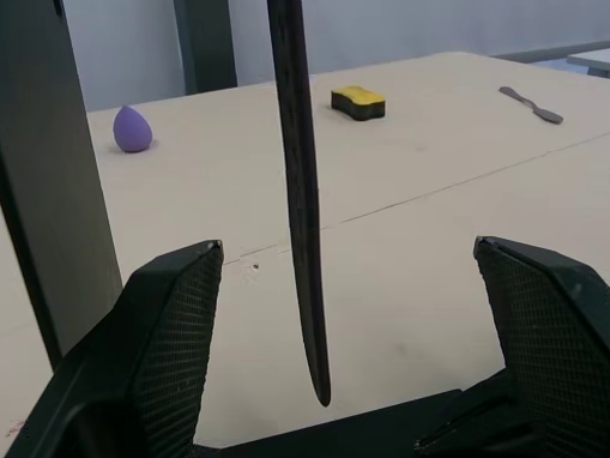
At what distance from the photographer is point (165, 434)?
6.6 centimetres

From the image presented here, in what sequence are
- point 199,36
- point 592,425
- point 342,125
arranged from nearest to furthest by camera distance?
point 592,425 → point 342,125 → point 199,36

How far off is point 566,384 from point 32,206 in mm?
80

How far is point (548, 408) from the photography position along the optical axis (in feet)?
0.235

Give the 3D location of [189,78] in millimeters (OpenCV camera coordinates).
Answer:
(-197, -254, 794)

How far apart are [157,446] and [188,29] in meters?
0.778

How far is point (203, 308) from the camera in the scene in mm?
87

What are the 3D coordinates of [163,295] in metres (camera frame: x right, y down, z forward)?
(-0.021, 0.010, 0.069)

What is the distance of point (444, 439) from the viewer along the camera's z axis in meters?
0.153

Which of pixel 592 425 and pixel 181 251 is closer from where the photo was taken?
pixel 592 425

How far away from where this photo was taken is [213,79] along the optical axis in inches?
30.93

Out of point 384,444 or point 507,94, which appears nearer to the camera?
point 384,444

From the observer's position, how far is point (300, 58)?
0.064m

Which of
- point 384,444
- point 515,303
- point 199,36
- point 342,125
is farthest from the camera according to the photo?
point 199,36

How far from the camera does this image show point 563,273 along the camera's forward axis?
0.235ft

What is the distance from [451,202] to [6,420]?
0.278 meters

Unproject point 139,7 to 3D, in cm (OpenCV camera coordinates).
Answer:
(-26.5, -35.2, 74.1)

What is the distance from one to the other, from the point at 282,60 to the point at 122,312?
0.135ft

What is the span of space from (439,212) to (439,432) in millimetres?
185

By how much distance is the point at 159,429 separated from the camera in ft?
0.209

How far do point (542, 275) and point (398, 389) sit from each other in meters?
0.131

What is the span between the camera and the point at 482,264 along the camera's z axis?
98 millimetres

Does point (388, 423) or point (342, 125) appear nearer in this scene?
point (388, 423)
